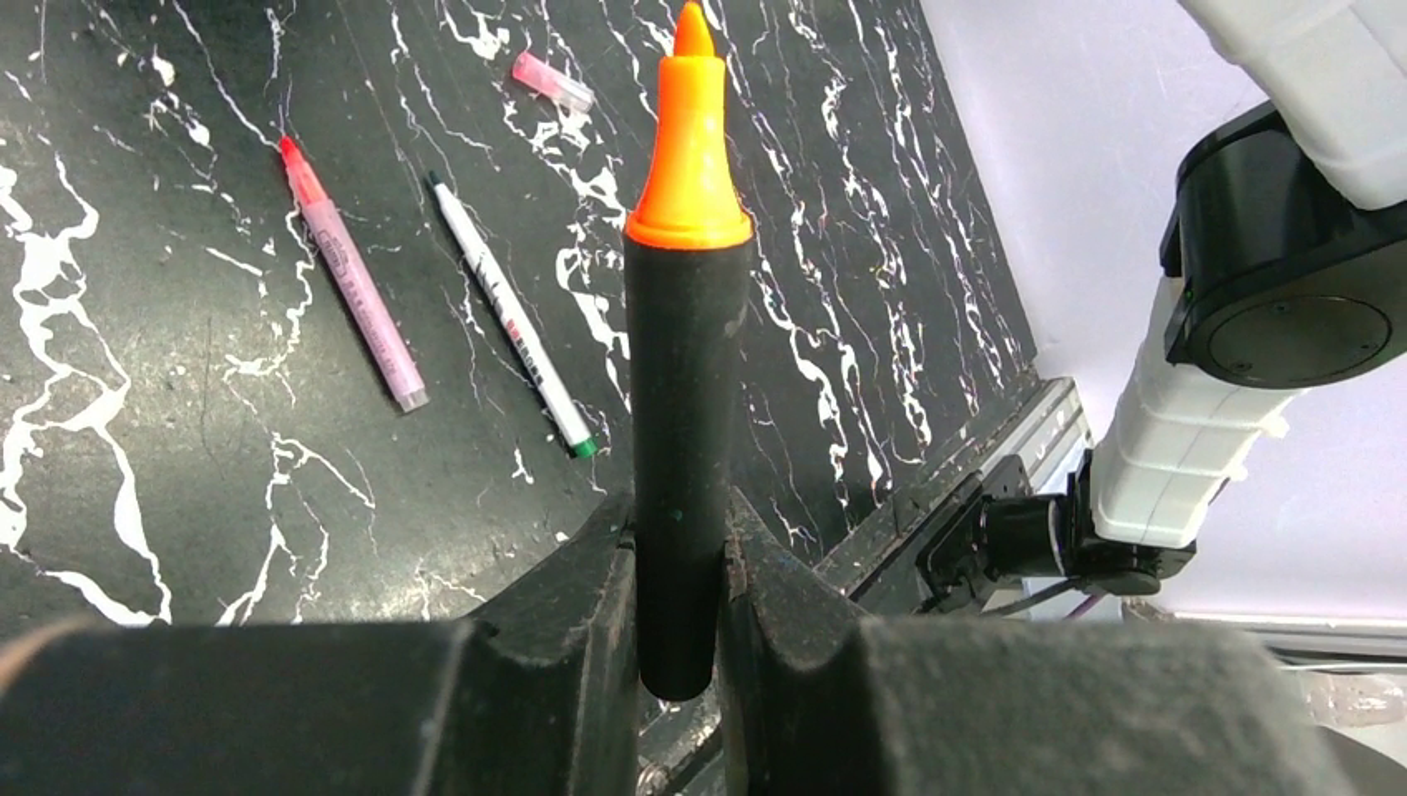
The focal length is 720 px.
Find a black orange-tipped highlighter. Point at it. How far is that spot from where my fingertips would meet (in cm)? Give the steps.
Where the fingertips would meet: pixel (679, 490), depth ≈ 14.9 cm
Black orange-tipped highlighter: pixel (686, 224), depth ≈ 8.3 cm
Forward = object depth − fingertip depth = 8.3 − 14.9 = -6.6 cm
Right of the fingertips ≈ 0.2 cm
Down from the fingertips ≈ -3.9 cm
Distance = √(forward² + right² + down²) = √((-6.6)² + 0.2² + (-3.9)²) = 7.7 cm
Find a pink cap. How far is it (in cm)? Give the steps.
Location: (535, 73)
Opposite edges: (514, 61), (590, 106)
Size in the image = √((590 − 514)² + (106 − 61)²) = 88 px
True size ≈ 4.0 cm
Distance from the camera = focal length × true size ÷ size in the image = 720 × 4.0 ÷ 88 = 32.7 cm
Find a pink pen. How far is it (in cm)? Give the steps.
Location: (319, 211)
Opposite edges: (283, 138), (417, 406)
Size in the image = √((417 − 283)² + (406 − 138)²) = 300 px
True size ≈ 10.6 cm
Distance from the camera = focal length × true size ÷ size in the image = 720 × 10.6 ÷ 300 = 25.4 cm
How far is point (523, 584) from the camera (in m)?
0.09
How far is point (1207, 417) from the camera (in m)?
0.34
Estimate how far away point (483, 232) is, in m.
0.31
